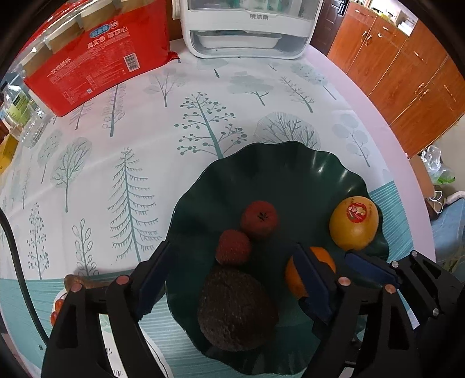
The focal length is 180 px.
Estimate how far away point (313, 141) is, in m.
0.21
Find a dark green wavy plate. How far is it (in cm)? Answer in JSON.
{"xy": [305, 183], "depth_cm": 18.0}
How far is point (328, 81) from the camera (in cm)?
27.5
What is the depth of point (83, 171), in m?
0.18
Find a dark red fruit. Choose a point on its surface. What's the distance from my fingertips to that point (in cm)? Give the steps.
Where the fingertips would meet: at (231, 243), depth ≈ 13.1 cm
Dark red fruit: at (234, 247), depth ≈ 13.5 cm
Forward = object depth - fingertip depth = 13.5 - 13.1 = 0.4 cm
Right of the fingertips ≈ 0.3 cm
Down from the fingertips ≈ 0.4 cm
Total distance = √(forward² + right² + down²) = √(0.4² + 0.3² + 0.4²) = 0.6 cm
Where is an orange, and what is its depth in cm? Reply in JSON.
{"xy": [354, 222], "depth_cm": 13.0}
